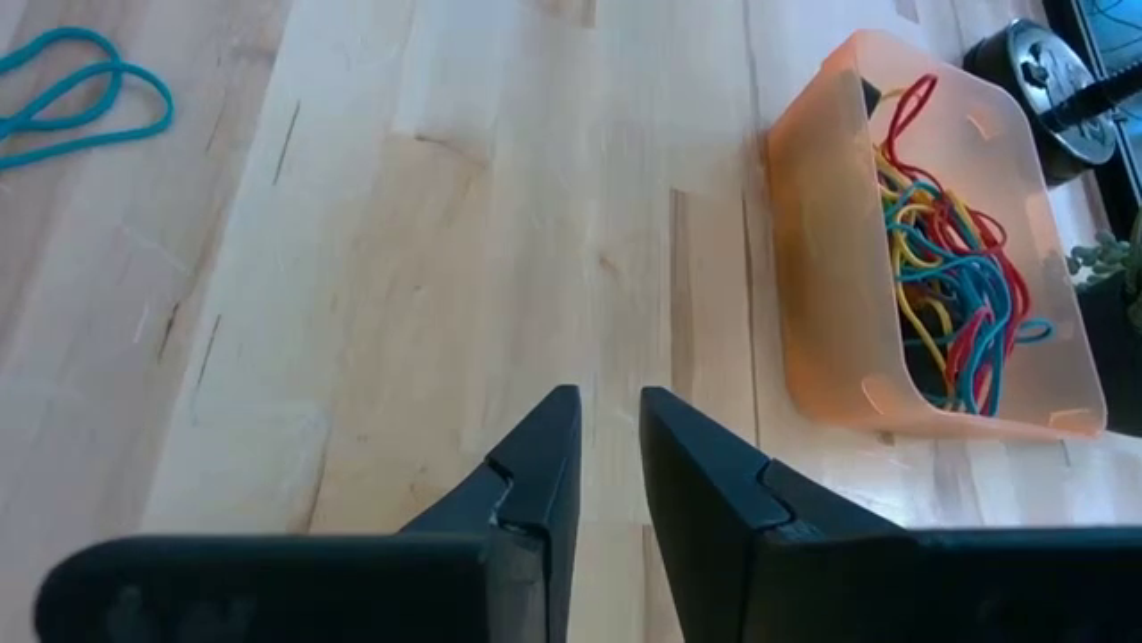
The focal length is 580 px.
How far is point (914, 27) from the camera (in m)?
0.42
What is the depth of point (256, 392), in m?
0.19
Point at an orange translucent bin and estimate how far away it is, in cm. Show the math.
Position in the image: (821, 268)
Opposite edges: (774, 253), (1057, 227)
Size in pixels = √((1057 − 774)² + (253 − 227)²) = 284 px
Real size ≈ 13.9 cm
Depth = focal length × real size ÷ size in pixels = 580 × 13.9 ÷ 284 = 28.4 cm
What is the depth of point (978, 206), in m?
0.32
